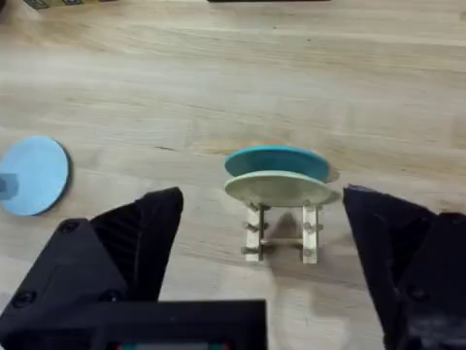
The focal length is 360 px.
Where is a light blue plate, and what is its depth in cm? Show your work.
Pixel: (33, 168)
Opposite edges: (32, 137), (32, 215)
Size in pixels = 215 - 137 = 78 px
Actual size ~ 11.6 cm
Distance from the camera = focal length * actual size / size in pixels = 360 * 11.6 / 78 = 53.5 cm
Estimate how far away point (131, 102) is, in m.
0.51
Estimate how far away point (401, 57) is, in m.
0.46
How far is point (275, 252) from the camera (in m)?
0.43
